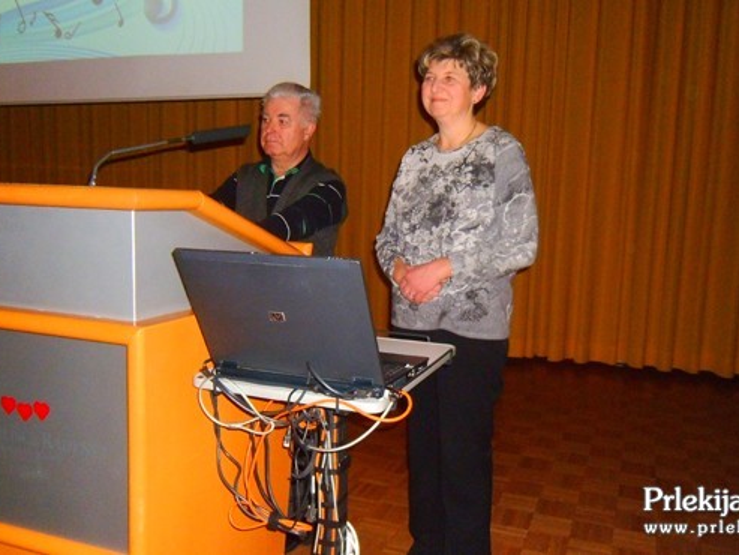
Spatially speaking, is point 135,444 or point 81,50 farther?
point 81,50

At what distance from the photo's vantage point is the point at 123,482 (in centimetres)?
113

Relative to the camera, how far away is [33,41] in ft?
13.5

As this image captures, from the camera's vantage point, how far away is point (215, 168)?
4.91m

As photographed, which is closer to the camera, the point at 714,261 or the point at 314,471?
the point at 314,471

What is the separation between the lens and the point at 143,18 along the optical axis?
3.87 metres

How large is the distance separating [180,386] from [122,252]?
0.84 feet

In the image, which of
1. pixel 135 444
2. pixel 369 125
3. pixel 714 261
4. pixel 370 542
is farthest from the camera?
pixel 369 125

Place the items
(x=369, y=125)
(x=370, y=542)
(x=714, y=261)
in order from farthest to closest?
1. (x=369, y=125)
2. (x=714, y=261)
3. (x=370, y=542)

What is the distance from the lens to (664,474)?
2.48 metres

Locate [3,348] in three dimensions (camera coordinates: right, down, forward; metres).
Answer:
(-0.65, 0.13, 1.21)

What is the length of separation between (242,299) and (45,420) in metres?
0.44

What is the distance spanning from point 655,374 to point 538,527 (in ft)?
7.01

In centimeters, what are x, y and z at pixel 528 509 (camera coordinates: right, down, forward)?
(52, 76, 220)

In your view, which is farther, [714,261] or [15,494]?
[714,261]

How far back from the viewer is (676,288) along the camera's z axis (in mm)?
3819

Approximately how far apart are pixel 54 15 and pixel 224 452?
3643 mm

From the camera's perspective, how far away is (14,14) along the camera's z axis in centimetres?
407

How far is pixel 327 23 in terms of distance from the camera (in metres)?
4.43

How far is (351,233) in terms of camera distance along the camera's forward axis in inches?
179

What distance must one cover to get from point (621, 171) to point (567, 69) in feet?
2.18

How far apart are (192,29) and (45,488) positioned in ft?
10.4

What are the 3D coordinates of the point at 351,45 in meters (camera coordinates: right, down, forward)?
(-0.11, -1.49, 4.36)
